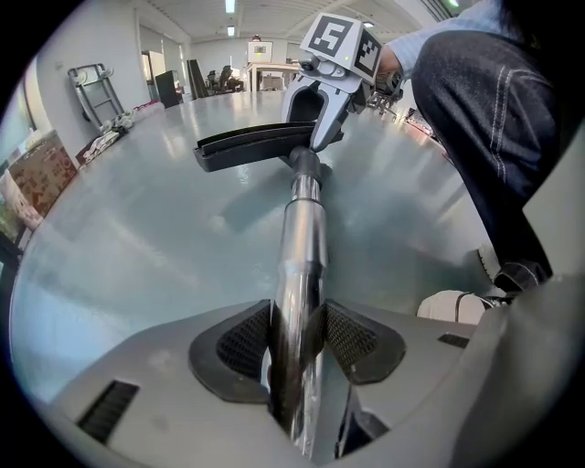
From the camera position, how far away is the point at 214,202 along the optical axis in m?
0.181

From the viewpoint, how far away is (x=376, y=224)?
19.2 centimetres

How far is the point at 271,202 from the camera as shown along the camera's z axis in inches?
7.53

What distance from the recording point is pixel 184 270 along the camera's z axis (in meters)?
0.131

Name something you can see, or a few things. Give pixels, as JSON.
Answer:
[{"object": "wand", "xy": [303, 242]}]

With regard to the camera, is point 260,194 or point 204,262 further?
point 260,194

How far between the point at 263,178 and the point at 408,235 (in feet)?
0.843

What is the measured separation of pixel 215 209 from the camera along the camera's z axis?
174 millimetres

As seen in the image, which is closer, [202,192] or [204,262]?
[204,262]

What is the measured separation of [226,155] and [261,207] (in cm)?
8.0

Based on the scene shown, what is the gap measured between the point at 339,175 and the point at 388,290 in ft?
0.695

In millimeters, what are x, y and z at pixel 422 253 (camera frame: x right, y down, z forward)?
(203, 32, 171)

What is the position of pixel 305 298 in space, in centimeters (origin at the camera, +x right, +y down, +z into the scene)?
(0.8, 4.6, 9.2)

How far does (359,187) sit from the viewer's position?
0.769ft

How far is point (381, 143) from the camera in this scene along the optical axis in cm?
36.6

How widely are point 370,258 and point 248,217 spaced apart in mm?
165

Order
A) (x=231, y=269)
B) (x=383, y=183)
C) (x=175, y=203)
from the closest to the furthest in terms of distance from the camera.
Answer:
1. (x=231, y=269)
2. (x=175, y=203)
3. (x=383, y=183)

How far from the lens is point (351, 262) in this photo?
0.511 feet
